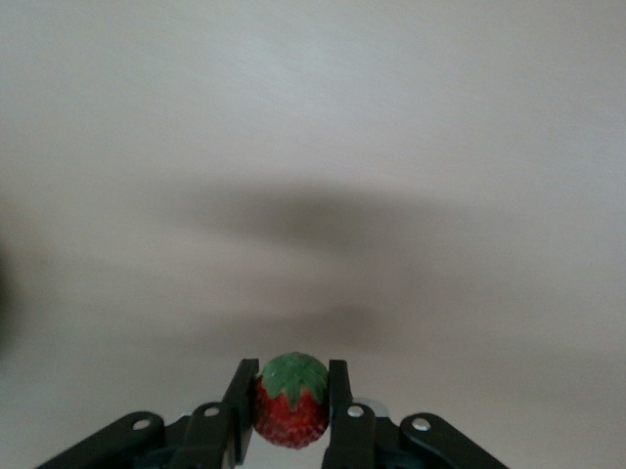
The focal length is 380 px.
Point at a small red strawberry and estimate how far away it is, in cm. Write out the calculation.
Location: (291, 414)
Endpoints: (291, 353), (291, 447)
Apparent size = 447 - 353 = 94 px
Physical size ≈ 3.3 cm
Depth = focal length × physical size / apparent size = 380 × 3.3 / 94 = 13.3 cm
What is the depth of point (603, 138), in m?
0.218
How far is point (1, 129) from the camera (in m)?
0.221
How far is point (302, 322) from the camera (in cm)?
25.0
